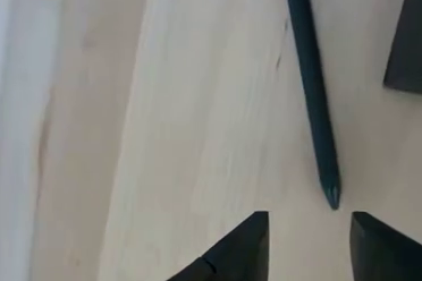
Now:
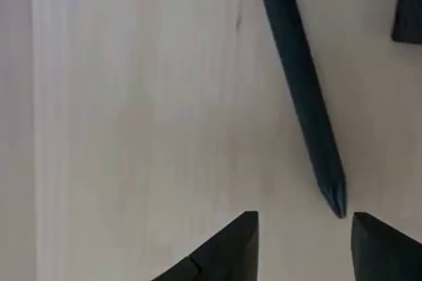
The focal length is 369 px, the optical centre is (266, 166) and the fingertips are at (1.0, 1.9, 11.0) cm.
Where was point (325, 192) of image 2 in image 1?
[325, 189]
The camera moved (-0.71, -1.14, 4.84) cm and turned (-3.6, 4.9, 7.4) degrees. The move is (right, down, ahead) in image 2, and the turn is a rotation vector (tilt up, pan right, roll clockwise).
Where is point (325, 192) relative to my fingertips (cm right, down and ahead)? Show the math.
In image 1: (325, 189)
Lens distortion: small
Corrected for the turn = (325, 189) rotated by (3.6, -4.9, -7.4) degrees = (294, 160)
Parallax in y = 160 - 192 = -32 px
Pixels from centre = 160 - 166 = -6 px
Depth = (focal length · move down - pixels from centre · move ahead) / parallax = (369 · (-1.14) - (-6) · 4.84) / (-32) = (-420.66 - (-29.04)) / (-32) = -391.62 / (-32) = 12.2 cm
Right of the camera = (x - centre x) · depth / focal length = (325 - 266) · 12.2 / 369 = 2.0 cm
Down from the camera = (y - centre y) · depth / focal length = (192 - 166) · 12.2 / 369 = 0.9 cm
Offset = (right, down, depth) - fingertips = (2.0, 0.9, 12.2) - (1.0, 1.9, 11.0) = (1.0, -1.0, 1.2) cm
Between the fingers? no
